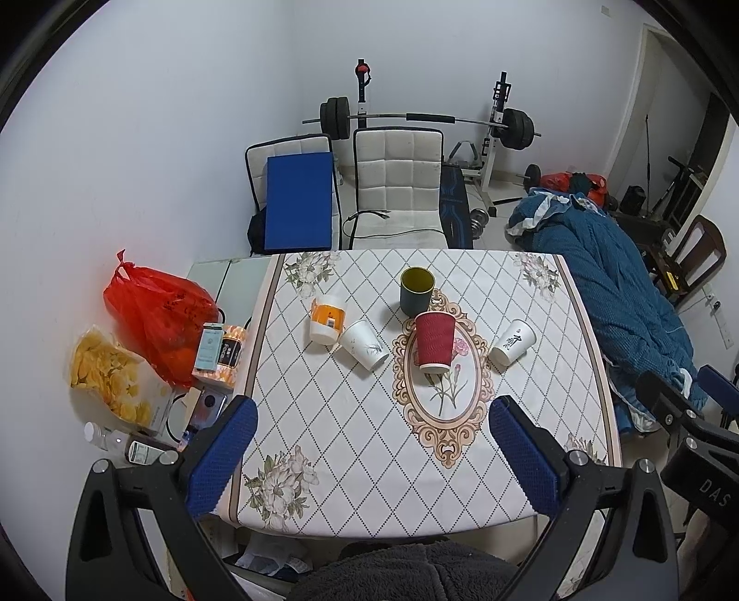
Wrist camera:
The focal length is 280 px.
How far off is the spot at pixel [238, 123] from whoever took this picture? About 943 millimeters
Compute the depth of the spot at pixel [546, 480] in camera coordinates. About 67 millimeters
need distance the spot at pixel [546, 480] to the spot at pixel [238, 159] About 1385 millimeters
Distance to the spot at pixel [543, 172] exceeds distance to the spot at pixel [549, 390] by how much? About 1630 millimeters
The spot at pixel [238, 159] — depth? About 1033 millimeters
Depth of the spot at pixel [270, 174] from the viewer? About 1113 millimeters
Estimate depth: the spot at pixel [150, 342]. About 500 millimeters
